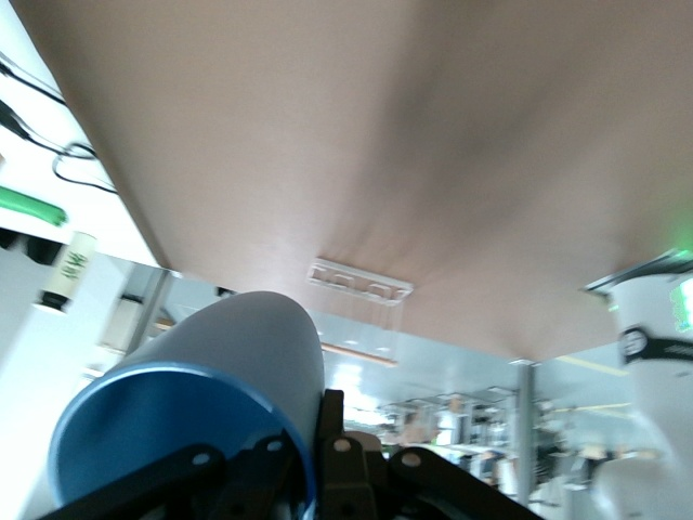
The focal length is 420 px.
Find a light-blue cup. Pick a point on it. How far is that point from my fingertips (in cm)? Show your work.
Where the fingertips would meet: pixel (321, 414), depth ≈ 16.4 cm
Light-blue cup: pixel (232, 378), depth ≈ 11.3 cm
Ahead = object depth − fingertip depth = 11.3 − 16.4 = -5.1 cm
Right of the fingertips ≈ -2.1 cm
Down from the fingertips ≈ -2.8 cm
Total distance = √(ahead² + right² + down²) = √((-5.1)² + (-2.1)² + (-2.8)²) = 6.2 cm
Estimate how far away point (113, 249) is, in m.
1.180
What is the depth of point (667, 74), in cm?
39.0
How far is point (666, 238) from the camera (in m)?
0.620
